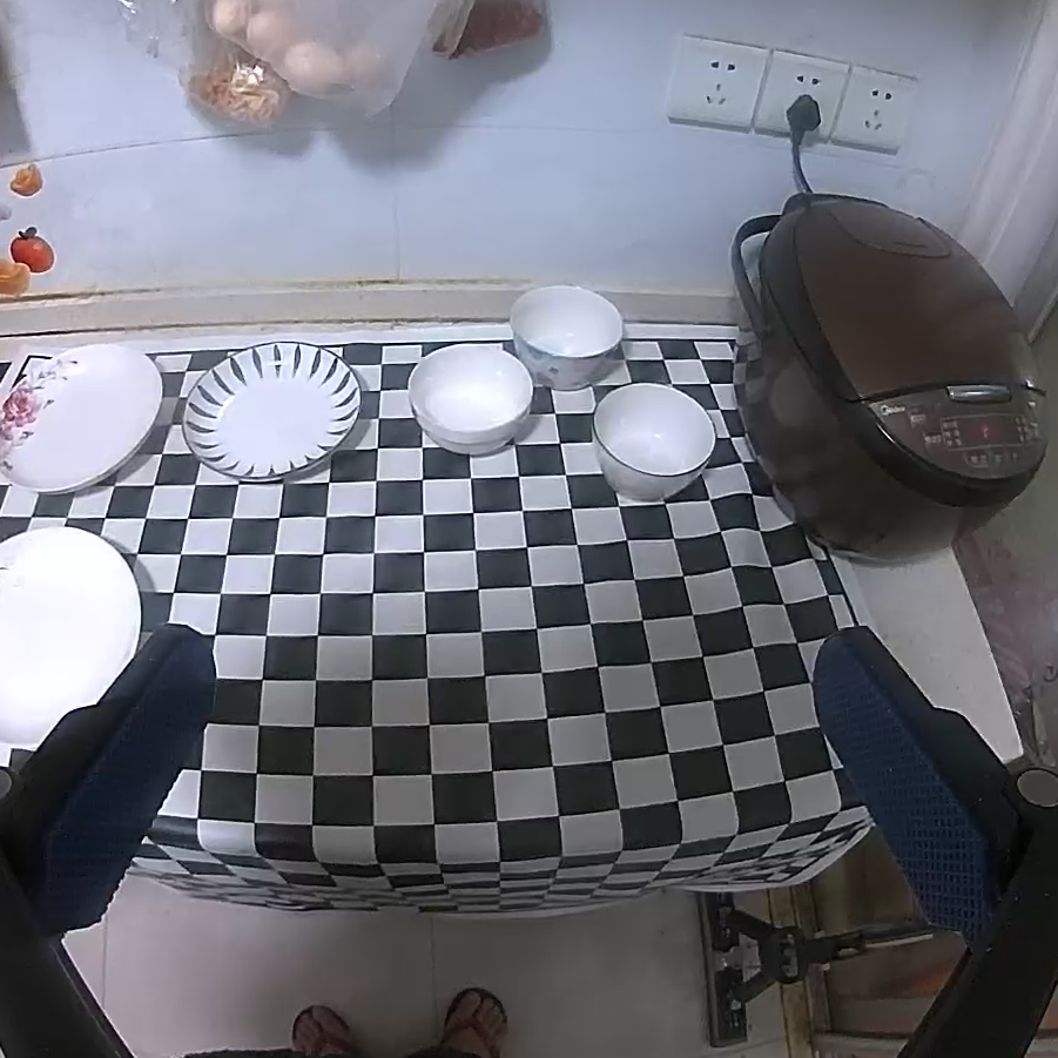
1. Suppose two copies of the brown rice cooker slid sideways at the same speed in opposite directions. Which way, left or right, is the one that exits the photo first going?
right
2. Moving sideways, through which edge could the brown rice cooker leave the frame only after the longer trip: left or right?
left
